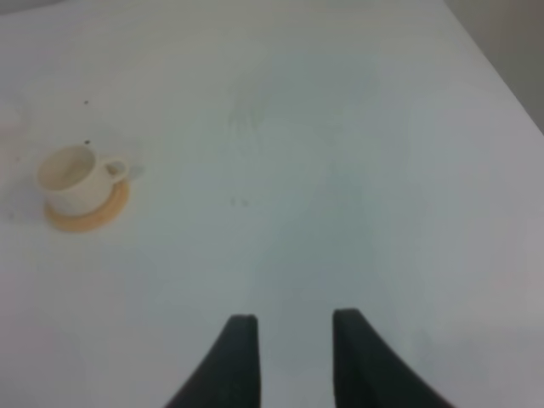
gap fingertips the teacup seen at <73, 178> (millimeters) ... 403
